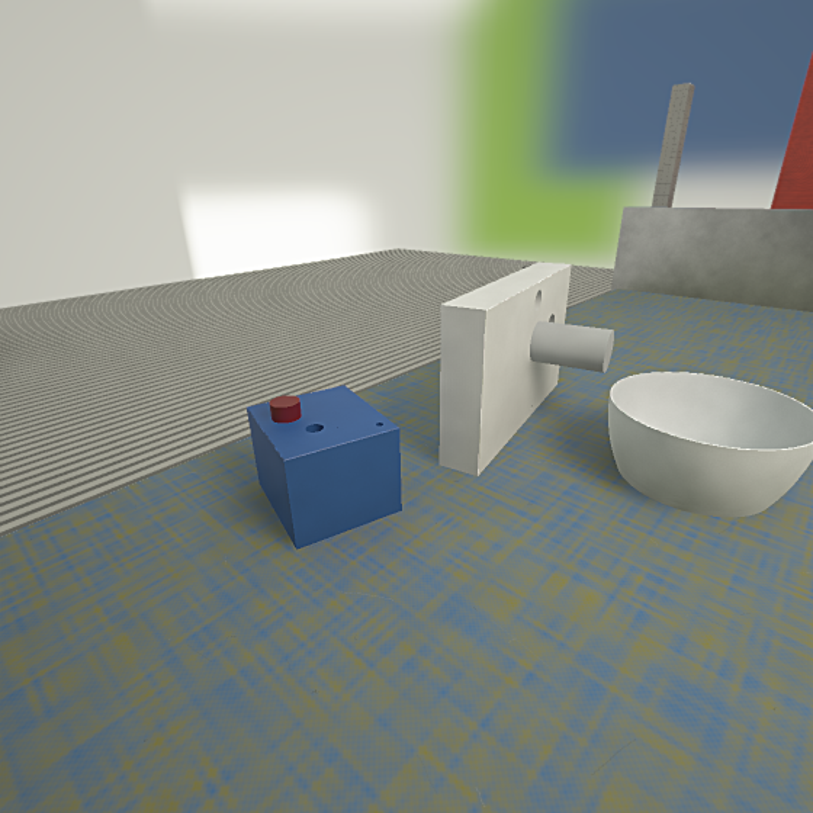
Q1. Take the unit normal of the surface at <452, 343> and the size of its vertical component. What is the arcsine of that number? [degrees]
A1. 0

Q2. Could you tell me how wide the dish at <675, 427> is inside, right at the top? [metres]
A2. 0.12

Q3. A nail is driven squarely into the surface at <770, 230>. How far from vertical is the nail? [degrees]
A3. 90

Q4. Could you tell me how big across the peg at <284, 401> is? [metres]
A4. 0.02

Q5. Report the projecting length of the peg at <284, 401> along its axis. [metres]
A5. 0.01

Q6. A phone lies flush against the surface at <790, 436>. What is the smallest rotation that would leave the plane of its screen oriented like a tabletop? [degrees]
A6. 80

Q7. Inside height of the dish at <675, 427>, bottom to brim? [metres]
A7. 0.05

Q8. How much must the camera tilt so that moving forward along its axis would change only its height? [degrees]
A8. 65

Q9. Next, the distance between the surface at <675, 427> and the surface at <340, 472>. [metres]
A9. 0.27

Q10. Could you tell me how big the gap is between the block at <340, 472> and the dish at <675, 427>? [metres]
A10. 0.14

